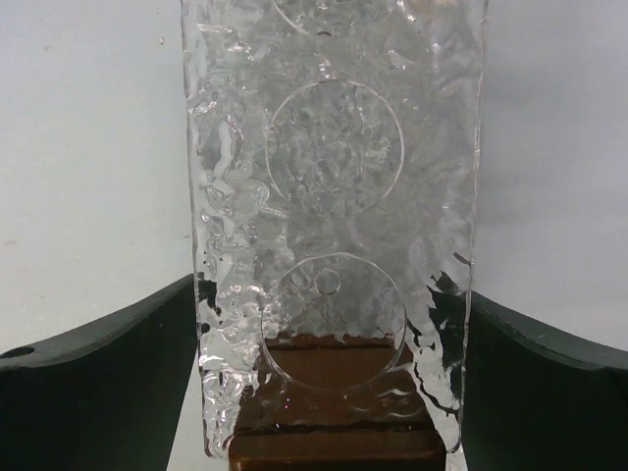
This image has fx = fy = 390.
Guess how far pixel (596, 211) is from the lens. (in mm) About 174 millimetres
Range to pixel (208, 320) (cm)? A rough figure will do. About 10 centimetres
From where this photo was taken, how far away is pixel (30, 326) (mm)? About 174 millimetres
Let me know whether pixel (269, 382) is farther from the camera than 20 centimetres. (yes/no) No
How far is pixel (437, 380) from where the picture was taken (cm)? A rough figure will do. About 10 centimetres
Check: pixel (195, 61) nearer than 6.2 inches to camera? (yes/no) Yes
